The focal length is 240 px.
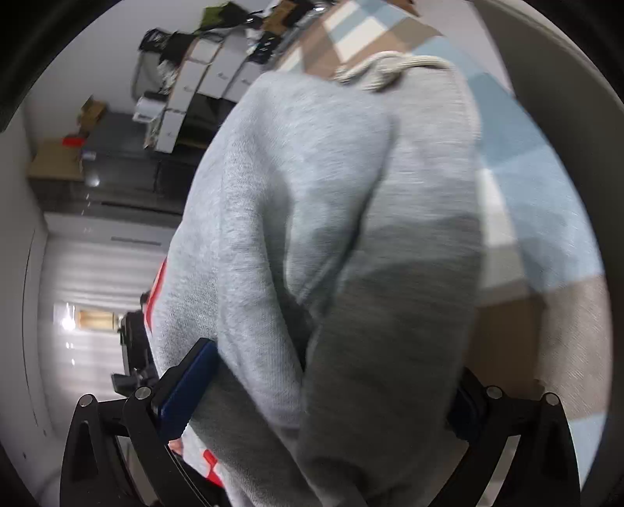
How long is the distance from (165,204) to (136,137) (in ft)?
2.306

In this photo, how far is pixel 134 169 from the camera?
4.036 feet

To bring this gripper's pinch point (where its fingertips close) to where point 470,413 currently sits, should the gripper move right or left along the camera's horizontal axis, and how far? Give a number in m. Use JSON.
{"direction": "right", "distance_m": 0.046}

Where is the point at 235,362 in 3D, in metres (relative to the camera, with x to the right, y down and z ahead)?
(-0.033, 0.040, 0.092)

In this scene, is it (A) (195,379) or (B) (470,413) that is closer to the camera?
(B) (470,413)

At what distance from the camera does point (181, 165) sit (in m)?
1.343

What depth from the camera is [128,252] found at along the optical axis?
82.07 inches

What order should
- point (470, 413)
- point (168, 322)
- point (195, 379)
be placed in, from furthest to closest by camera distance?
point (168, 322), point (195, 379), point (470, 413)

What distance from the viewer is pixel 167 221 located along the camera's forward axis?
1.978 metres

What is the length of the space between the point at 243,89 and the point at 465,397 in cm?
136.1

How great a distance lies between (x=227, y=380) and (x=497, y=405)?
0.108 meters

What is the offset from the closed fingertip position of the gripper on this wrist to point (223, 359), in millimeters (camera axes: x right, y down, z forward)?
(-43, 5, -30)

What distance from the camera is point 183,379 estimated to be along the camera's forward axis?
75mm

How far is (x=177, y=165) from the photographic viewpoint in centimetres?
133.9

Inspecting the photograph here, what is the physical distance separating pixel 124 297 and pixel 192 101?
2190 millimetres

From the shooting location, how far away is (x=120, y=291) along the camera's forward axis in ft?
6.604

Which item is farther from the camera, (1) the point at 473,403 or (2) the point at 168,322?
(2) the point at 168,322

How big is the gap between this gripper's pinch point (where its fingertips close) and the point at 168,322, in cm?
8.3

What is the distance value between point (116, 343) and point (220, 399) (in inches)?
115.54

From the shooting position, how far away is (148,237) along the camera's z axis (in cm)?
212.0

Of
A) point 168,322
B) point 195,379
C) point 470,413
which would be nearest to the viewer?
point 470,413

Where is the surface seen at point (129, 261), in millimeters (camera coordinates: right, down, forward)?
(-2065, -67, 2092)

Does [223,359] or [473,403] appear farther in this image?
[223,359]

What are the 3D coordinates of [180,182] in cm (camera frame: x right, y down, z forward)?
(-100.2, -63.6, 150.9)

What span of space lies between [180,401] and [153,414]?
0.013 metres

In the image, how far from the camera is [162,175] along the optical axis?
54.59 inches
